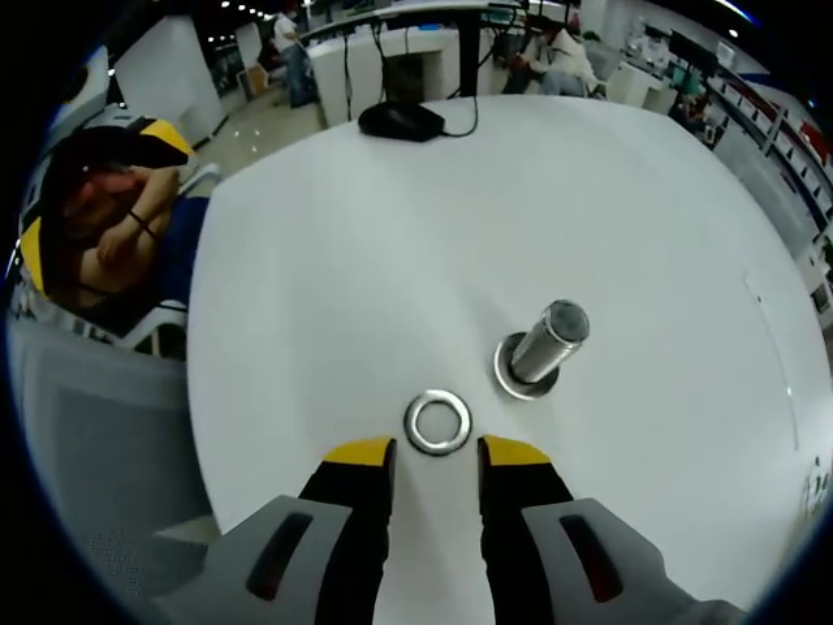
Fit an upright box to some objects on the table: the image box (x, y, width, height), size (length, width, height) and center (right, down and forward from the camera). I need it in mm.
1. silver metal bolt: [493, 299, 97, 101], [35, 24, 67], [52, 20, 114] mm

